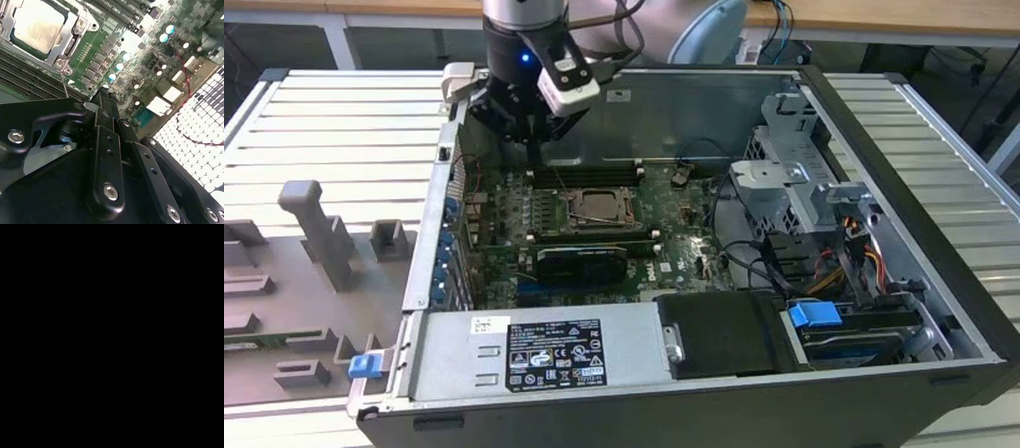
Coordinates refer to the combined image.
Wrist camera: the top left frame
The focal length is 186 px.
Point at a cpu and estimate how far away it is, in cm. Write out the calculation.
Position in the image: (39, 25)
Opposite edges: (15, 13), (57, 34)
Apparent size = √((57 - 15)² + (34 - 13)²) = 47 px
True size ≈ 4.3 cm
Depth = focal length · true size / apparent size = 186 · 4.3 / 47 = 17.0 cm
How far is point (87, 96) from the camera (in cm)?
22.6
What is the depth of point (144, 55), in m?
0.201
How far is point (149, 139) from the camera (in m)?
0.118
